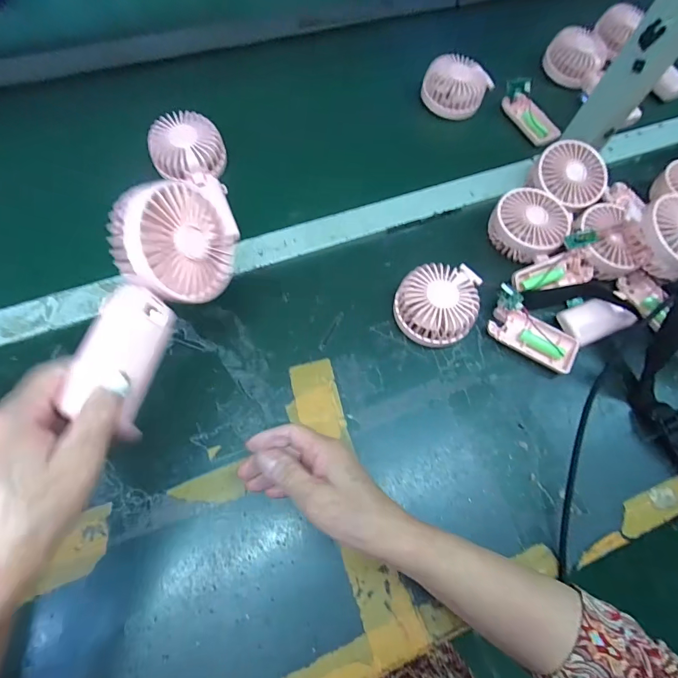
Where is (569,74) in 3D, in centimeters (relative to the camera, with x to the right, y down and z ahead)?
(36.7, -42.1, 62.7)

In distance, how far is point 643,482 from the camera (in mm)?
388

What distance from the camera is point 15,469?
205 mm

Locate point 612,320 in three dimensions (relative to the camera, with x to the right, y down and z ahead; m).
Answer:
(0.314, -0.021, 0.452)

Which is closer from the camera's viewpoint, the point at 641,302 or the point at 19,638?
the point at 19,638

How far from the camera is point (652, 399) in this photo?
0.426 metres

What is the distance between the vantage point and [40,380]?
0.232 m

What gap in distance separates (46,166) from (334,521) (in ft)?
2.104

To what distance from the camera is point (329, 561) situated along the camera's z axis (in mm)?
345

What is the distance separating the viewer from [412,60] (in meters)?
0.627

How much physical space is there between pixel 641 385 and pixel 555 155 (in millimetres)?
295

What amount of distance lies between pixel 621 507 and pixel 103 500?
48.3 centimetres

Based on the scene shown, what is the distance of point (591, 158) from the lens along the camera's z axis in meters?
0.498

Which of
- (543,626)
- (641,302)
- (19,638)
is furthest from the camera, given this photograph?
(641,302)

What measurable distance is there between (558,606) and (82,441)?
1.070 ft

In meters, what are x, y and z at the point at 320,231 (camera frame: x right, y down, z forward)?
(-0.023, -0.130, 0.478)

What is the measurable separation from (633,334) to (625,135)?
376 millimetres

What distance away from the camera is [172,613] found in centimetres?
32.4

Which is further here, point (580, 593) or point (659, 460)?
point (659, 460)

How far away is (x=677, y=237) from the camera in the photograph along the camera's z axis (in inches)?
16.32

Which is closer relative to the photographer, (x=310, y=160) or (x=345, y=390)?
(x=345, y=390)

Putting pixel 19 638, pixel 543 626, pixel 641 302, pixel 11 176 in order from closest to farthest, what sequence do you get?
pixel 543 626 → pixel 19 638 → pixel 641 302 → pixel 11 176

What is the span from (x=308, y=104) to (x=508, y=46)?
0.359 metres
